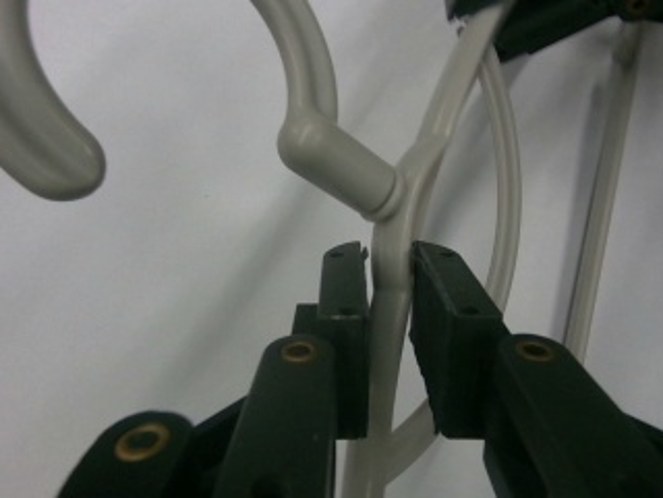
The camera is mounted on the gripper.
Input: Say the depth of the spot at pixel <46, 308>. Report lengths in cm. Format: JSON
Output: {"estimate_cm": 15.7}
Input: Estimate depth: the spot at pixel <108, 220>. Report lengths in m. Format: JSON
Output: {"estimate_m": 0.166}
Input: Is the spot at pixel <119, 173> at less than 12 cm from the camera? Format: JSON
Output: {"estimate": false}
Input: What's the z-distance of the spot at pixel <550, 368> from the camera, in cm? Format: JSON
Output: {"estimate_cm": 6.3}
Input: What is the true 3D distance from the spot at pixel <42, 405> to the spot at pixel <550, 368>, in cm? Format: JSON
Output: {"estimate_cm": 15.6}
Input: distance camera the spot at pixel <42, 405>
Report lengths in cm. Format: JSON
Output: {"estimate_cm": 14.9}
